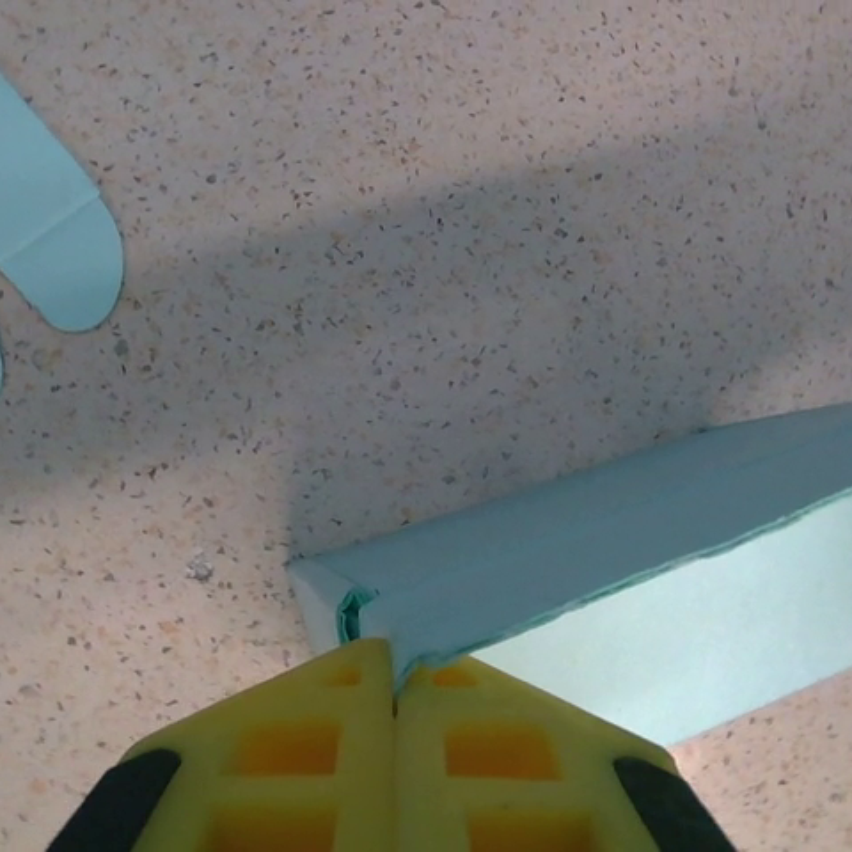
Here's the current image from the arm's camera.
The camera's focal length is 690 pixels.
Question: The gripper should point straight at the paper box located at (618, 533). How far must it move in each in-plane direction?
Answer: 3.8 centimetres right / 0.2 centimetres up

Question: how far forward must the claw go to be level with the paper box located at (618, 533)
Answer: about 3.1 centimetres

